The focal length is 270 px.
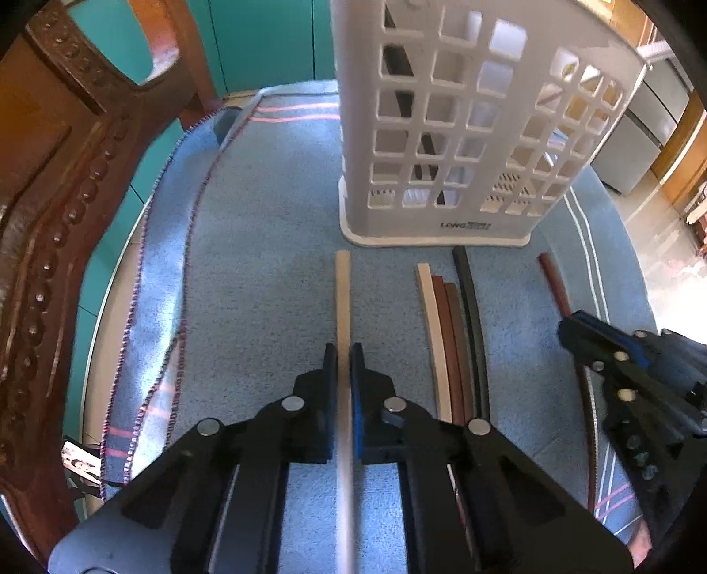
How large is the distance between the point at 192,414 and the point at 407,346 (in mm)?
112

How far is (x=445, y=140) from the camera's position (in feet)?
0.303

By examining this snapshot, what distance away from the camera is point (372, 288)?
0.143 metres

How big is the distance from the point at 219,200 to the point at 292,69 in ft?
3.766

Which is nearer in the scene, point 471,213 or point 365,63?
point 365,63

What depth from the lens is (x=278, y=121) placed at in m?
0.189

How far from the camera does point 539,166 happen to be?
0.100 m

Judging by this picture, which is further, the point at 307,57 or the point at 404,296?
the point at 307,57

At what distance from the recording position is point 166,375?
0.361 feet

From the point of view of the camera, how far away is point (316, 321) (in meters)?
0.133

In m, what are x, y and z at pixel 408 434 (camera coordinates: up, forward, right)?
(-0.042, 0.066, 0.018)

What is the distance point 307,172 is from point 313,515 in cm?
20.0

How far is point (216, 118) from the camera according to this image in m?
0.186

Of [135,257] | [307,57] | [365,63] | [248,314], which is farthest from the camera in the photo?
[307,57]

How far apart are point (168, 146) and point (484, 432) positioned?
102.9cm

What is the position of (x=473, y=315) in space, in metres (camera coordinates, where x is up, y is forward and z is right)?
(-0.017, 0.134, 0.071)

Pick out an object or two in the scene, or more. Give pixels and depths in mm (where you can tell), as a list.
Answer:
- beige chopstick [343, 292]: 140 mm
- white lattice utensil holder [442, 133]: 88 mm
- carved wooden chair [53, 177]
- blue towel [265, 221]: 153 mm

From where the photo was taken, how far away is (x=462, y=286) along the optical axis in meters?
0.142
